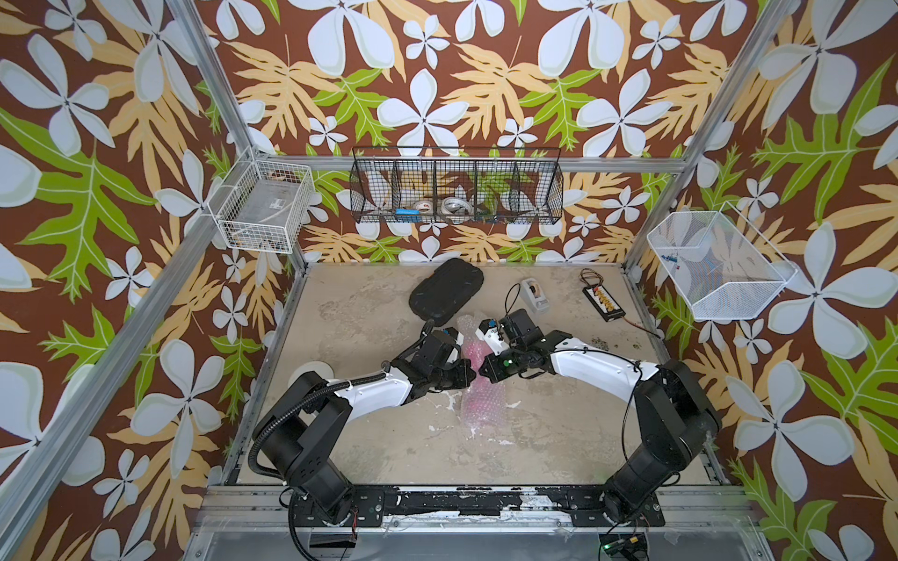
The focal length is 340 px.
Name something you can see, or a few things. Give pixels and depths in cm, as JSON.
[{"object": "black battery holder with wires", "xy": [591, 281], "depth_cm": 115.2}, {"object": "black wire basket", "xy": [395, 184], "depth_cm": 98.3}, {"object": "black base mounting rail", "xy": [583, 508], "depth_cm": 75.4}, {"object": "black hard plastic case", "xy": [438, 294], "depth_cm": 110.4}]
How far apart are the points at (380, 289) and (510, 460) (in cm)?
66.3
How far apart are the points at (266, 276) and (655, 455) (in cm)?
106.1
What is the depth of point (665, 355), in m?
1.063
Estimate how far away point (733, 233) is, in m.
0.799
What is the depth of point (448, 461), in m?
0.821
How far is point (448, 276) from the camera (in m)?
1.125
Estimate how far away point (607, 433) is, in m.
0.861
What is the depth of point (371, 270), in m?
1.248
